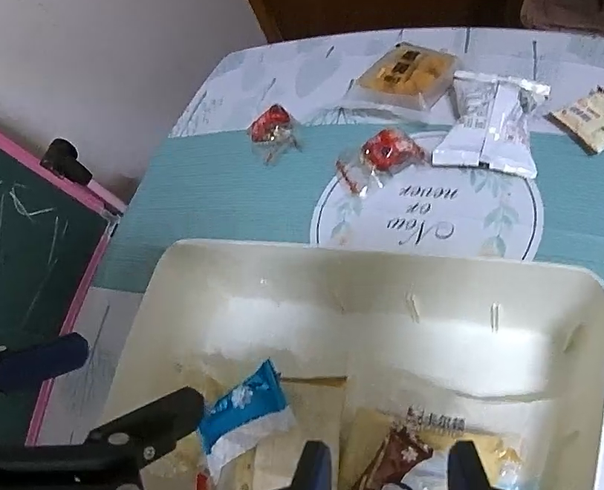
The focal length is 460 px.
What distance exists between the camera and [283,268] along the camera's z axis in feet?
1.094

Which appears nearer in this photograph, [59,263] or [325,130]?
[325,130]

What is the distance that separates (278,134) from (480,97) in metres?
0.215

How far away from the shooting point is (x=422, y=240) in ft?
1.217

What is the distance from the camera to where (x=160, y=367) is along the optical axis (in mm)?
346

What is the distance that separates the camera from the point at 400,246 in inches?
14.81

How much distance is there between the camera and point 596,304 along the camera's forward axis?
21.7 centimetres

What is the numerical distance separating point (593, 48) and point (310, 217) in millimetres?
407

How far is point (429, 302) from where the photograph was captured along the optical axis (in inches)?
12.03

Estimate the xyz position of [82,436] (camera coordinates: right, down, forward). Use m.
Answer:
(-0.240, 0.183, 0.406)

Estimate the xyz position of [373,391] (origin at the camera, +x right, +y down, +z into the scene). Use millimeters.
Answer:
(51, 106, 313)

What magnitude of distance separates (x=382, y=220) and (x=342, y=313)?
96mm

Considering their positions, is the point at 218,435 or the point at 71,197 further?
the point at 71,197

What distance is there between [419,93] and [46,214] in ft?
2.052

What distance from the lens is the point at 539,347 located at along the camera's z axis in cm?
28.1

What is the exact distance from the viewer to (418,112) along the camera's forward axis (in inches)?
17.25

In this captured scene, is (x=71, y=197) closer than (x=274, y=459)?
No

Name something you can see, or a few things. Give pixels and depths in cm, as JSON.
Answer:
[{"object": "white bin", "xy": [597, 344], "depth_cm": 20.7}, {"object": "blue-and-white packet", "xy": [241, 410], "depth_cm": 27.1}]
